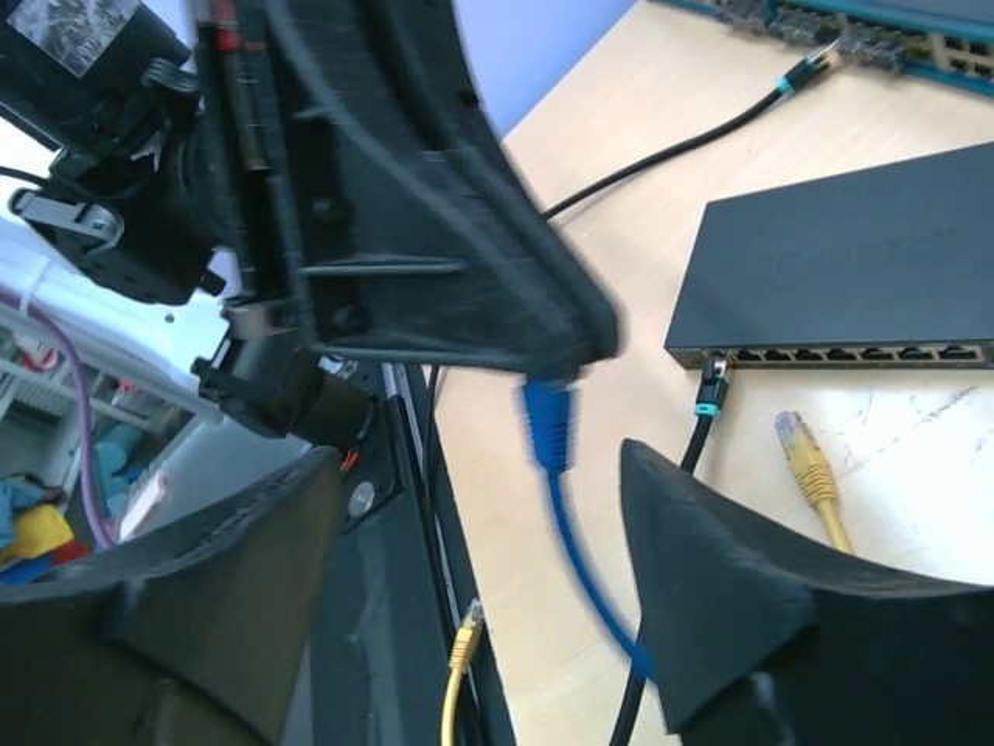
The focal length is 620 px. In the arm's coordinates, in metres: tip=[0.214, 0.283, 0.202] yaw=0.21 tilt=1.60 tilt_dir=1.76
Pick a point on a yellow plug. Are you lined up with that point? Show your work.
Yellow plug: at (805, 459)
Spot straight below the gripper: (543, 501)
Offset right in the image ≈ 0.046 m
Offset up in the image ≈ 0.066 m
Image right, in the arm's axes = (cos(yaw), sin(yaw)) = (cos(0.21), sin(0.21)) = (0.978, 0.208)
Image up, in the arm's axes = (-sin(yaw), cos(yaw)) = (-0.208, 0.978)
Move = offset right * image right + offset up * image up = 0.046 * (0.978, 0.208) + 0.066 * (-0.208, 0.978) = (0.031, 0.074) m
Goal = tip + move = (0.214, 0.283) + (0.031, 0.074) = (0.245, 0.357) m
Distance to move = sqrt(0.031^2 + 0.074^2) = 0.080 m
Lined up (within 0.02 m)? 0.080 >= 0.02, so no
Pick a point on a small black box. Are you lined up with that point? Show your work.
Small black box: at (861, 268)
Spot straight below the gripper: (543, 501)
Offset right in the image ≈ 0.102 m
Offset up in the image ≈ 0.136 m
Image right, in the arm's axes = (cos(yaw), sin(yaw)) = (cos(0.21), sin(0.21)) = (0.978, 0.208)
Image up, in the arm's axes = (-sin(yaw), cos(yaw)) = (-0.208, 0.978)
Move = offset right * image right + offset up * image up = 0.102 * (0.978, 0.208) + 0.136 * (-0.208, 0.978) = (0.071, 0.154) m
Goal = tip + move = (0.214, 0.283) + (0.071, 0.154) = (0.285, 0.437) m
Distance to move = sqrt(0.071^2 + 0.154^2) = 0.170 m
Lined up (within 0.02 m)? 0.170 >= 0.02, so no
